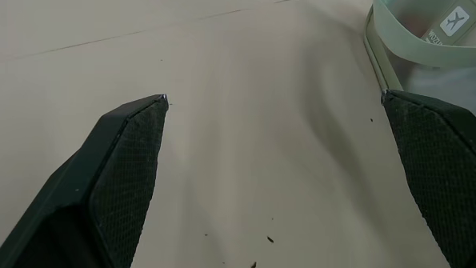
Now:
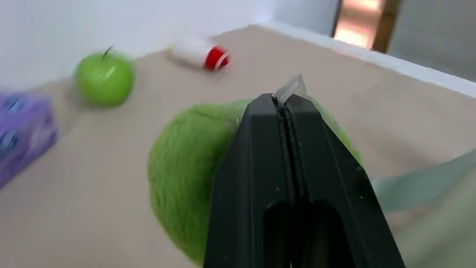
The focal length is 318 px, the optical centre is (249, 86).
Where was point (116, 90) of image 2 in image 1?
out of view
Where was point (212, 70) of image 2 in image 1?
out of view
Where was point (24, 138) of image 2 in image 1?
out of view
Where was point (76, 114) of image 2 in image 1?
out of view
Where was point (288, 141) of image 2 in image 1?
on the gripper
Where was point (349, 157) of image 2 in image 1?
on the gripper
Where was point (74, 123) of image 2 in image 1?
out of view
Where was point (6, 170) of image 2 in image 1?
out of view
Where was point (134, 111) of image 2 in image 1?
out of view
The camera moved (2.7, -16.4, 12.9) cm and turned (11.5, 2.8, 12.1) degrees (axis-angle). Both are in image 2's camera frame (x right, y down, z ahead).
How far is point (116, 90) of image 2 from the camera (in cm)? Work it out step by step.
In image 1: out of view, so can't triangulate
Estimated depth ~ 41.3 cm
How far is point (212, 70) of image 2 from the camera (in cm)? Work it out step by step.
In image 1: out of view, so can't triangulate
Estimated depth ~ 56.6 cm
